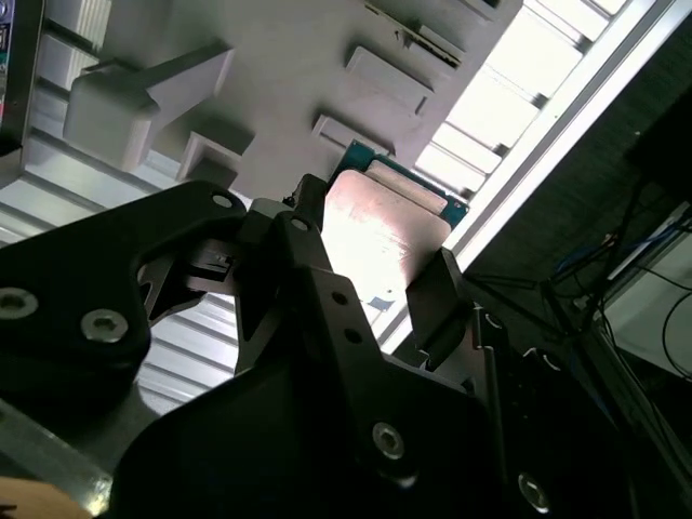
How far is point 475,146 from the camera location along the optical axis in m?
0.30

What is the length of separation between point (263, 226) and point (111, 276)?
0.153 feet

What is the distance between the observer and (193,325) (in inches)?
16.20

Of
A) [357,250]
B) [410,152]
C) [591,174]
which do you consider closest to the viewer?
[357,250]

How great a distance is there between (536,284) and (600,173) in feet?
1.19

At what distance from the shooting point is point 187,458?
0.185 ft

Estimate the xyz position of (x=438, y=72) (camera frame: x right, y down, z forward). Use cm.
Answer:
(6.0, -11.7, 27.2)

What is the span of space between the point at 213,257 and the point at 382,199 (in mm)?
59

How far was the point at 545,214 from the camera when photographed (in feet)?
4.09

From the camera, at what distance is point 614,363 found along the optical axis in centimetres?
105.0

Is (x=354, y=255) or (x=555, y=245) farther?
(x=555, y=245)

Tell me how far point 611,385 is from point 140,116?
1.10 meters

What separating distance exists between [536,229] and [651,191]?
1.021 feet

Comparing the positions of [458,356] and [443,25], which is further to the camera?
[443,25]

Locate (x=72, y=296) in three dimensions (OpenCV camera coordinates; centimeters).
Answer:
(-4.2, 0.6, 6.6)

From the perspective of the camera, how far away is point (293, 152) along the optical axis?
1.006 ft

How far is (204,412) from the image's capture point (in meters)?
0.06

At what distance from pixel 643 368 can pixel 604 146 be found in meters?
0.82

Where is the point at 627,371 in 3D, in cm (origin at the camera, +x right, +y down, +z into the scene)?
(70.3, 28.7, 105.2)

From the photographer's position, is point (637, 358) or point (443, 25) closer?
point (443, 25)

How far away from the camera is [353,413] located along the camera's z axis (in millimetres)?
65

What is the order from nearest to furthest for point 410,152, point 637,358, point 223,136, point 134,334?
point 134,334, point 223,136, point 410,152, point 637,358

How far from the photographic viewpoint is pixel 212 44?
270 millimetres
